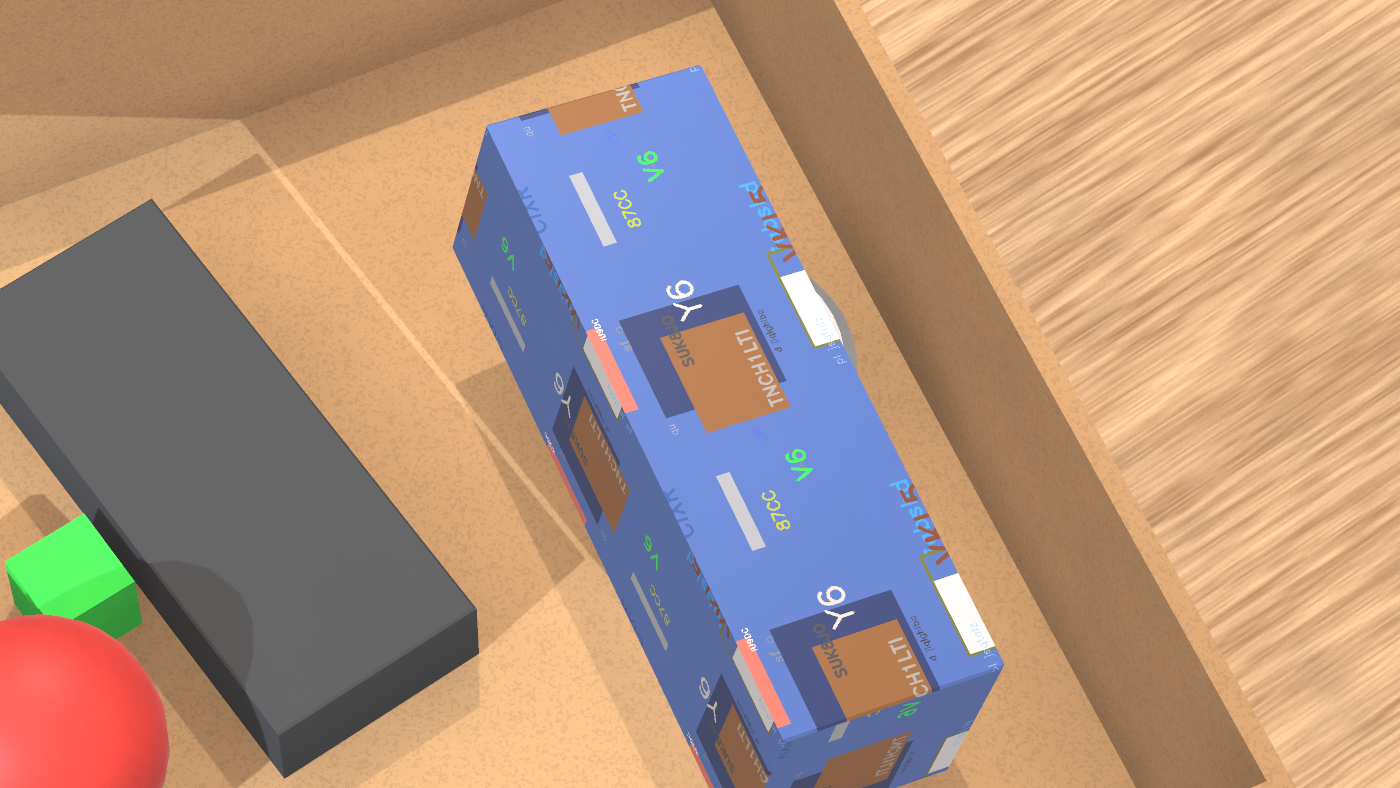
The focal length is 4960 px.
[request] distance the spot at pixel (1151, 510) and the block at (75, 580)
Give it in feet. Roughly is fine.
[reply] 1
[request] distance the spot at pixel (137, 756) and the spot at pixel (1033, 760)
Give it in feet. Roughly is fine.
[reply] 1
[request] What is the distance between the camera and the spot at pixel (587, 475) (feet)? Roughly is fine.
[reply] 5
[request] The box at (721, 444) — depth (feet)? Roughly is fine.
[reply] 5
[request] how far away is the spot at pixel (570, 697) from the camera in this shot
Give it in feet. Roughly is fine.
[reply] 5
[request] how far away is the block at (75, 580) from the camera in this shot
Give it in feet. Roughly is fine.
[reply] 5
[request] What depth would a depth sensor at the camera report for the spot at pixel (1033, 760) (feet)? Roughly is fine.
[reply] 5
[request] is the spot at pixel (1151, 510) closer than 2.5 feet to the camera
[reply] no
